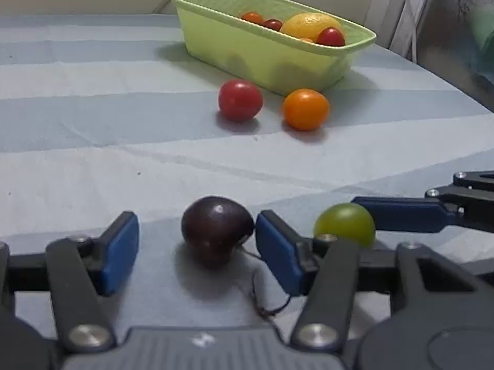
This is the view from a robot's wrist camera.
**Question:** Suppose the robot picks up the red tomato at pixel (241, 98), then the green tomato at pixel (344, 219). Which way does its hand move between the picks, left or right?
**Answer:** right

**Question:** If a plate must go to the right of both the orange tomato at pixel (304, 108) and the dark cherry at pixel (218, 224) in the image, which one must it go beside, the orange tomato at pixel (304, 108) or the dark cherry at pixel (218, 224)?
**Answer:** the orange tomato

**Question:** On a slide of this picture viewed from its reverse side, which way from the dark cherry at pixel (218, 224) is the orange tomato at pixel (304, 108), right or left?
**Answer:** left

**Question:** After a horizontal flip of this frame, like a selfie preview, where would the green tomato at pixel (344, 219) appear: right or left?
**Answer:** left

